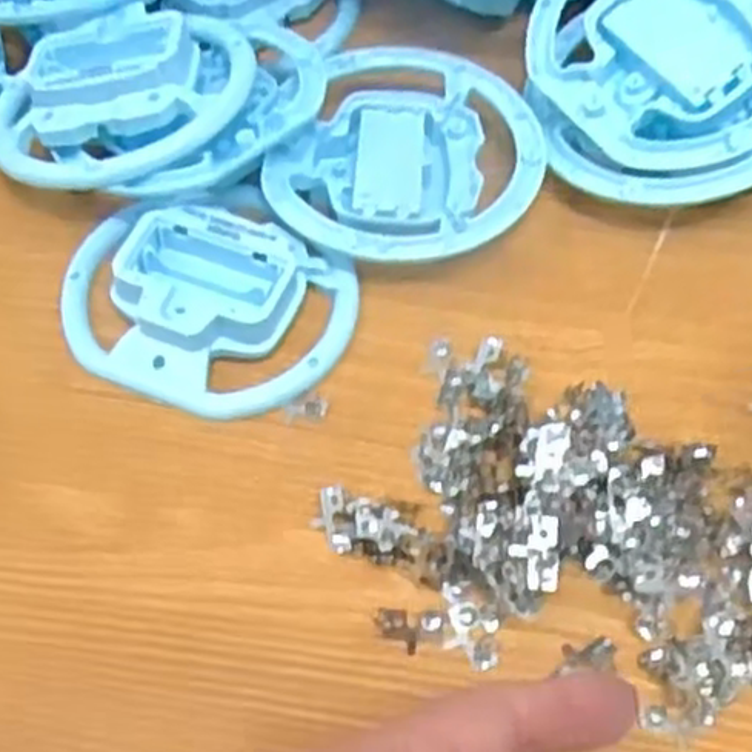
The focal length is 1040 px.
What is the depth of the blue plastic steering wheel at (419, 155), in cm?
39.3
